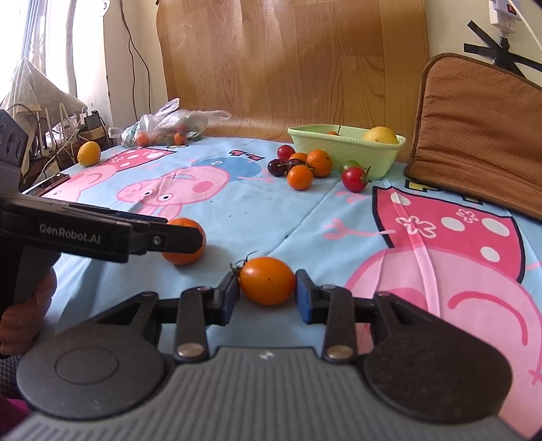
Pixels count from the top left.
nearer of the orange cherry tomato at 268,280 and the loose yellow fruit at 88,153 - the orange cherry tomato
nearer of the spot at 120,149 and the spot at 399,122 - the spot at 399,122
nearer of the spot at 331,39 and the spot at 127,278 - the spot at 127,278
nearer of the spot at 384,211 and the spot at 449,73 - the spot at 384,211
